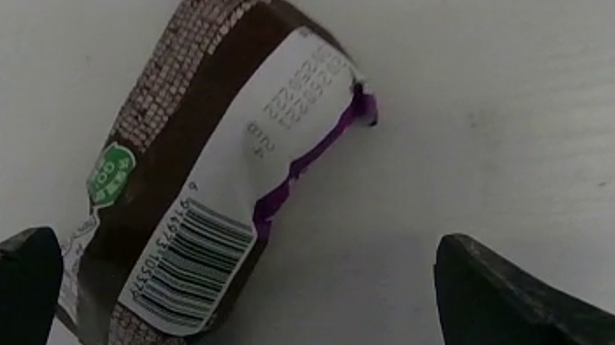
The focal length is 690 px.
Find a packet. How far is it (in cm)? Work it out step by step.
Pixel: (244, 93)
Edge pixels: (110, 133), (271, 230)
Apparent span = √((271 - 110)² + (230 - 133)²) = 188 px
Actual span ≈ 4.5 cm
Depth = focal length × actual span / apparent span = 690 × 4.5 / 188 = 16.5 cm
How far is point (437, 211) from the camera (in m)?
0.170
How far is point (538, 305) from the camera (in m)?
0.099
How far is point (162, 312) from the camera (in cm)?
15.9
